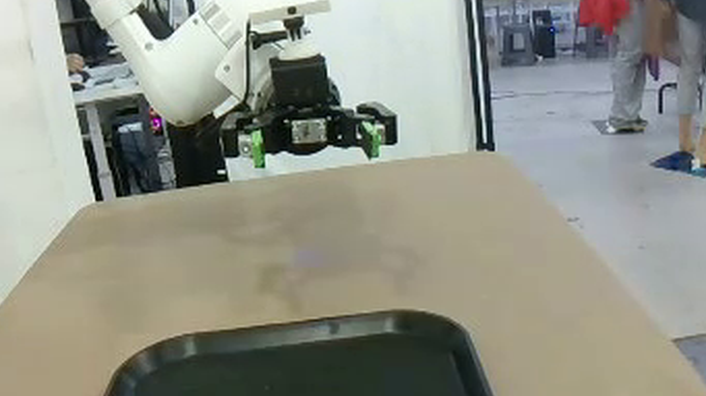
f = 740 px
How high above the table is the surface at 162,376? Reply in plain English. It's 0 millimeters up.
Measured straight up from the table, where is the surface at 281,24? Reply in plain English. Its height is 225 millimeters.
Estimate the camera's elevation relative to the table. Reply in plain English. It's 293 millimeters up.
